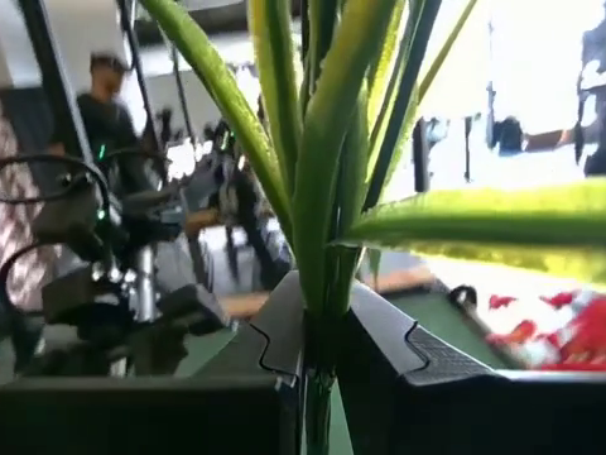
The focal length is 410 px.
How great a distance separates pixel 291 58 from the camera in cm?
8.2

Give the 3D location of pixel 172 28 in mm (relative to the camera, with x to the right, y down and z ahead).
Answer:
(-29, -45, 90)

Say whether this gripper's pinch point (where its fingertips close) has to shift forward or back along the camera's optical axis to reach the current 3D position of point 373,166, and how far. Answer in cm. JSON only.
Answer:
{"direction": "back", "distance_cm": 1.9}

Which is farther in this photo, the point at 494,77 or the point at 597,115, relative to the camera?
the point at 494,77

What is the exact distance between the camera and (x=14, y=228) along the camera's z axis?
10.890ft

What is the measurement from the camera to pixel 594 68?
3572 millimetres

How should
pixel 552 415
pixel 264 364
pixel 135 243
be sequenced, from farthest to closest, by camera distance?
pixel 135 243, pixel 264 364, pixel 552 415

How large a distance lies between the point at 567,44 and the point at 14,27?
4.722m

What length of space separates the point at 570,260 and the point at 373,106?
46mm

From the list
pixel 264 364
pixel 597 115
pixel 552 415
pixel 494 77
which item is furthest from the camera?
pixel 494 77

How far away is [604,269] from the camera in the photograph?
0.066 metres

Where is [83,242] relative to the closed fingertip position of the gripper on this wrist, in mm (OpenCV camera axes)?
(-210, -4, 262)

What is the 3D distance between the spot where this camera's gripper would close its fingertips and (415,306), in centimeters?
88.4

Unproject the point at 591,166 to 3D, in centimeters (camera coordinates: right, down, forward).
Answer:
(242.7, -51.7, 350.2)

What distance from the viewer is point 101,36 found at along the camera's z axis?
12.210 ft

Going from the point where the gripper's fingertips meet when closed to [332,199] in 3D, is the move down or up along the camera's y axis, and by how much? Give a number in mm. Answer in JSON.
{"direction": "up", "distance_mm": 23}

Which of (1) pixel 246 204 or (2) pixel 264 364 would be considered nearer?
(2) pixel 264 364

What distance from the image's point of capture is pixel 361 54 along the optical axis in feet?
0.234

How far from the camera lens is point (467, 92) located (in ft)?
14.596

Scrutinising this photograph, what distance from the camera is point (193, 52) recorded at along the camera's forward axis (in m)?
0.089

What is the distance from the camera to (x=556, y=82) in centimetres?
390.0

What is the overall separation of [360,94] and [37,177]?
3899 millimetres

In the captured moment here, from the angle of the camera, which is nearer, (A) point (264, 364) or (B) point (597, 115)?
(A) point (264, 364)

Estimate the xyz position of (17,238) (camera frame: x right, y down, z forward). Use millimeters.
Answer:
(-2403, 90, 3316)

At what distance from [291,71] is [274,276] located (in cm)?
76.2

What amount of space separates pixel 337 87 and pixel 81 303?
353mm
